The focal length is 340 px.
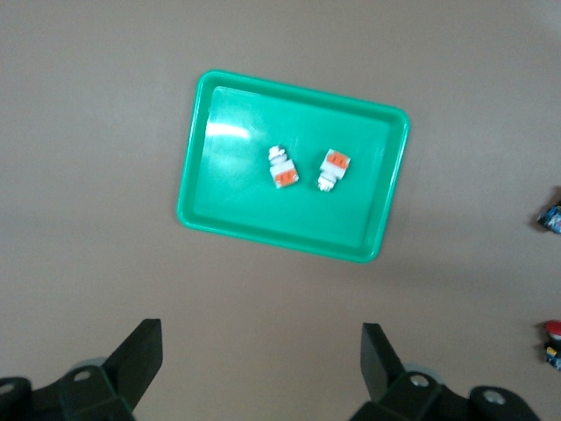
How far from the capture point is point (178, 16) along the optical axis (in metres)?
0.53

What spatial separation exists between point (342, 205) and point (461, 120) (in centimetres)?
23.8

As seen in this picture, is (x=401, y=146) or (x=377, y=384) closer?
(x=377, y=384)

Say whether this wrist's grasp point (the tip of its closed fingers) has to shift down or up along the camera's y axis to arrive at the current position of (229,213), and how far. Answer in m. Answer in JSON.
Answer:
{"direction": "up", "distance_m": 0.063}

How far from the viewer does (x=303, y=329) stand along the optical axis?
23.69 inches

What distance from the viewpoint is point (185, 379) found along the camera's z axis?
616mm

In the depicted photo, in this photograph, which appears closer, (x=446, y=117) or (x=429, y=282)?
(x=446, y=117)

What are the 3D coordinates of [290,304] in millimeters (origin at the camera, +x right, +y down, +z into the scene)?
(13, 158, 595)

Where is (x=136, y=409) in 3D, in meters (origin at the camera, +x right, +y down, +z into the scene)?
(-0.273, 0.362, 0.625)

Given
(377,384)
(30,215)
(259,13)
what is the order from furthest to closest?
(30,215) → (259,13) → (377,384)

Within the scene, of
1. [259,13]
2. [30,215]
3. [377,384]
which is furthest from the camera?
[30,215]

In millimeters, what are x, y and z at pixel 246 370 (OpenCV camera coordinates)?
(-66, 283, 613)

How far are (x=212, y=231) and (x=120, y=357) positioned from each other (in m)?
0.44

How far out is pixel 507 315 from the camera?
1.958 ft

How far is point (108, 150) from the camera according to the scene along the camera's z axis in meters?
0.56

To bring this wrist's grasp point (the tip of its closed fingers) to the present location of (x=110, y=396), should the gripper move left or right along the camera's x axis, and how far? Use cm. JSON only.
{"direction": "left", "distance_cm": 3.7}

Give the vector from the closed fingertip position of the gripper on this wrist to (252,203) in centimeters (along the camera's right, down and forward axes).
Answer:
(-4.1, -8.0, 40.9)

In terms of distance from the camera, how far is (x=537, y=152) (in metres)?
0.56

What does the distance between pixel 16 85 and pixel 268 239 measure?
477mm

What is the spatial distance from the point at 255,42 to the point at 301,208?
275mm

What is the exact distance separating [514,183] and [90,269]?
0.74m

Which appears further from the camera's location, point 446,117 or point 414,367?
point 414,367

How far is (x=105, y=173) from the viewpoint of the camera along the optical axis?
56.5 centimetres

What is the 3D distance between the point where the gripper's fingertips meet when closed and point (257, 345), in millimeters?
475

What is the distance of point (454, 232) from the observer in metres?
0.58

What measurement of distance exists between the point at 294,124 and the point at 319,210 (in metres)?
0.15

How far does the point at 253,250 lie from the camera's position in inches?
22.93
